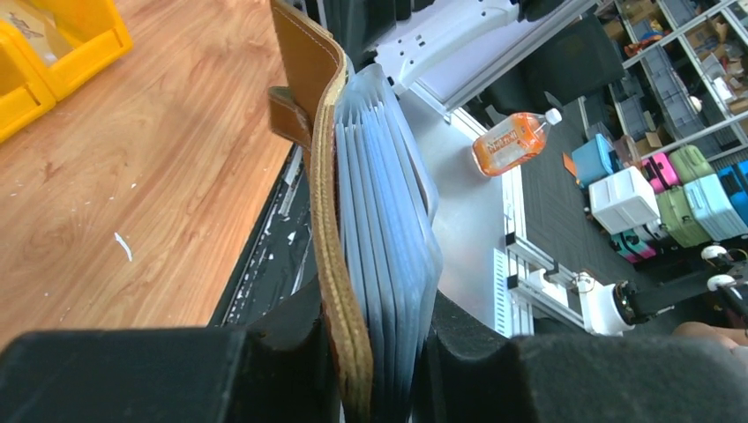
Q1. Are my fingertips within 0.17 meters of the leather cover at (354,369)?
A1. Yes

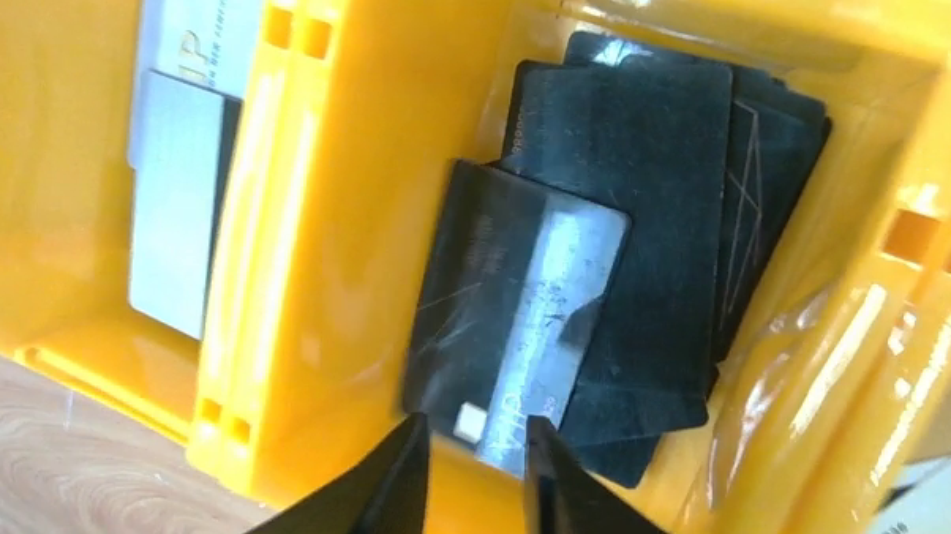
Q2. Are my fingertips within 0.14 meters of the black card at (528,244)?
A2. Yes

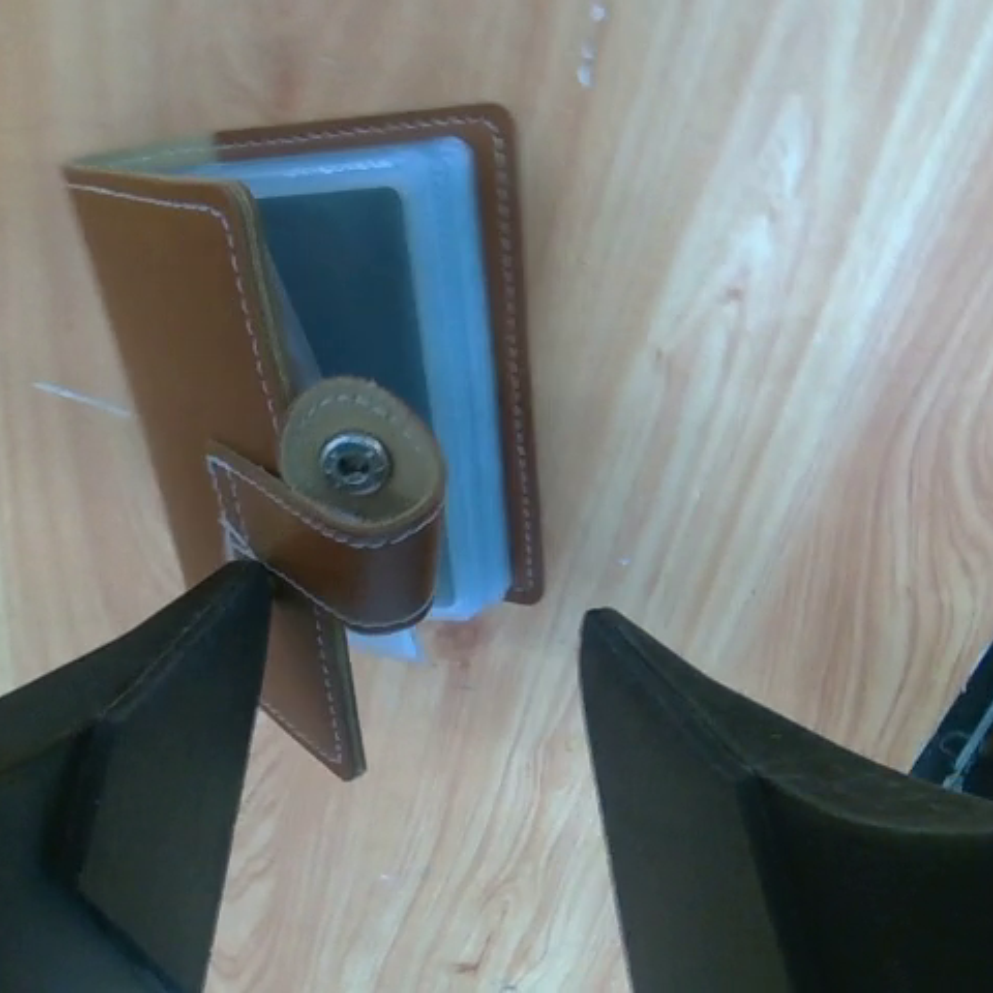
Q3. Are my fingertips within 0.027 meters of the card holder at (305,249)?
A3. No

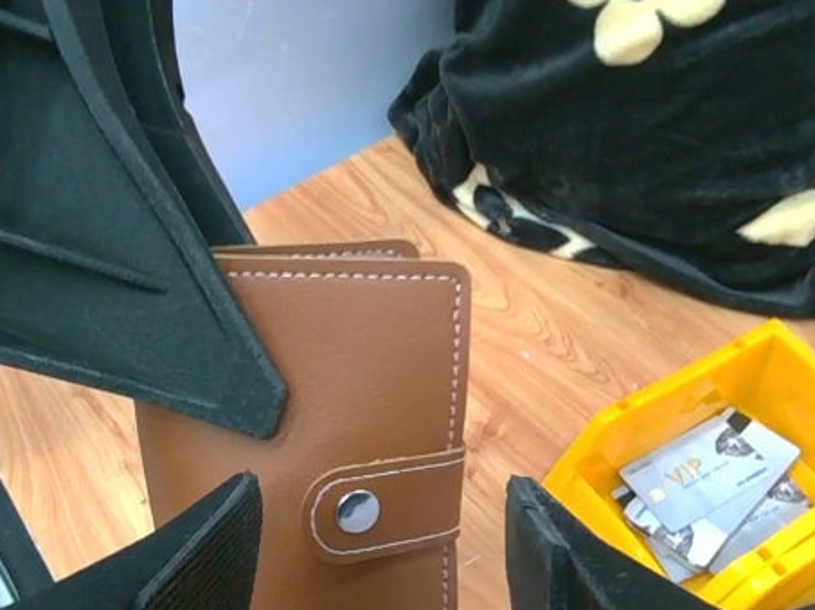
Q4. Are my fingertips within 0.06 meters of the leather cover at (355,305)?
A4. Yes

